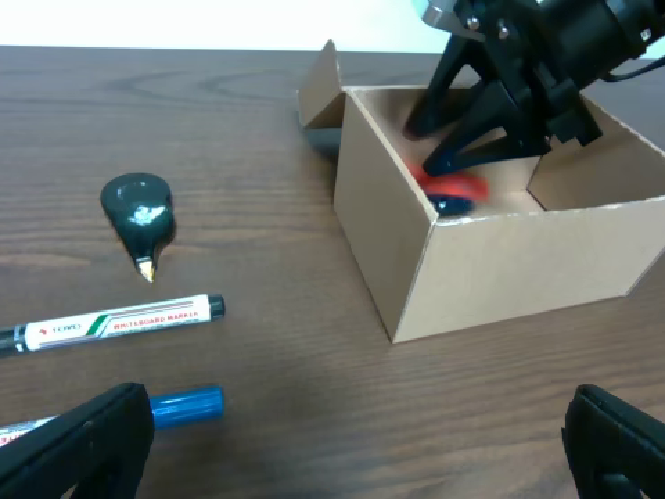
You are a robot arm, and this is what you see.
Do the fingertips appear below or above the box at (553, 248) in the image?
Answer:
below
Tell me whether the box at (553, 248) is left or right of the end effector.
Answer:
right
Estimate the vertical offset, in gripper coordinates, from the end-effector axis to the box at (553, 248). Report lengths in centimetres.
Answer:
down by 4.1
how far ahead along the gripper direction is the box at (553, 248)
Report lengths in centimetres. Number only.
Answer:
16.2
